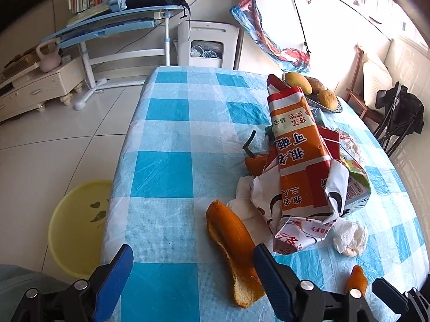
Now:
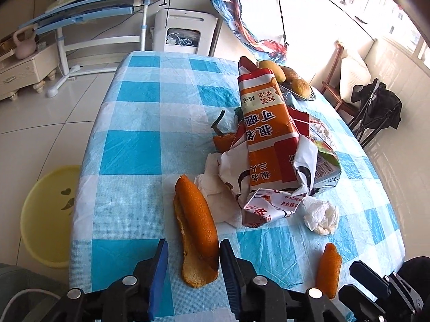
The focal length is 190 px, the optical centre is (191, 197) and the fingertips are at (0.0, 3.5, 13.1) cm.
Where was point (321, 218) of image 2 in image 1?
[350, 240]
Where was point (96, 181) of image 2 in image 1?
[127, 203]
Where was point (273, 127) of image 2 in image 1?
[304, 150]
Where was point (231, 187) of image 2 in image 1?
[263, 212]
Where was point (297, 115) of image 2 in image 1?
[327, 133]
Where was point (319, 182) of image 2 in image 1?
[349, 204]
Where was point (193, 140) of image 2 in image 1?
[224, 160]
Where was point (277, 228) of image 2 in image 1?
[307, 252]
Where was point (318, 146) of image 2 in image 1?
[348, 167]
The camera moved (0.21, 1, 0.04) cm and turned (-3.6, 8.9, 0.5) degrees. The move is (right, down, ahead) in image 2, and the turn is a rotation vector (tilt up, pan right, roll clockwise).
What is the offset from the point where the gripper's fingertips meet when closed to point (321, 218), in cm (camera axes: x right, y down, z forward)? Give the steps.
In image 1: (350, 240)
Lens distortion: too large to triangulate
Depth ≈ 14.9 cm
Right of the camera ≈ 12.4 cm
Down from the camera ≈ 2.1 cm
Offset = (right, down, depth) − fingertips = (12.4, 2.1, 14.9) − (0.0, 3.5, 13.1) = (12.4, -1.4, 1.8) cm
Between the fingers? no
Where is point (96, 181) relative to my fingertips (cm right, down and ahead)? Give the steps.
In image 1: (127, 203)
Lens distortion: too large to triangulate
Depth ≈ 14.5 cm
Right of the camera ≈ -8.0 cm
Down from the camera ≈ -1.3 cm
Offset = (right, down, depth) − fingertips = (-8.0, -1.3, 14.5) − (0.0, 3.5, 13.1) = (-8.0, -4.8, 1.4) cm
Between the fingers? no
